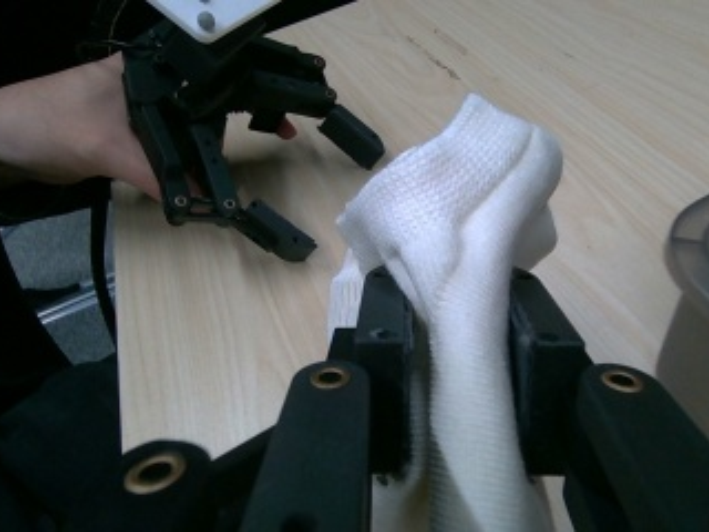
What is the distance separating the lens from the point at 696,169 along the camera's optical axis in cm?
24.3

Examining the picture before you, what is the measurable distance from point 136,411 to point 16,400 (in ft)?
0.684

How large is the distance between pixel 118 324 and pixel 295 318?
10.4 centimetres

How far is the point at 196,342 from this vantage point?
0.257 metres

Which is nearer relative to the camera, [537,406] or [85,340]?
[537,406]

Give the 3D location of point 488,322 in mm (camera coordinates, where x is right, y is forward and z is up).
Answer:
(23, 82, -10)

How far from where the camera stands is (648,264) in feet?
0.707

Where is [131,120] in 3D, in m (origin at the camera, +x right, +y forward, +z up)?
(-0.111, 0.252, 0.073)

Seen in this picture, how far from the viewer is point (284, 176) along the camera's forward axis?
33.0 cm

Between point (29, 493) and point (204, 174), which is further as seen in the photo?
point (29, 493)

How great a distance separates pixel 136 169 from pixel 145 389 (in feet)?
0.367

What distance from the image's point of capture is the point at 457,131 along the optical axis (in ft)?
0.313

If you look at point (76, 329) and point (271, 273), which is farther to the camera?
point (76, 329)

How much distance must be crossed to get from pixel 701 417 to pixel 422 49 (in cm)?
33.7

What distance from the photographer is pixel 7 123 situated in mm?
262

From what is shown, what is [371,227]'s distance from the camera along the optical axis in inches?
3.84

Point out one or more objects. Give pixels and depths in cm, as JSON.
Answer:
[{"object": "white knitted sock", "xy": [464, 211], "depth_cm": 9.2}]

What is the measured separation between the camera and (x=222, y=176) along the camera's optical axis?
0.248 meters
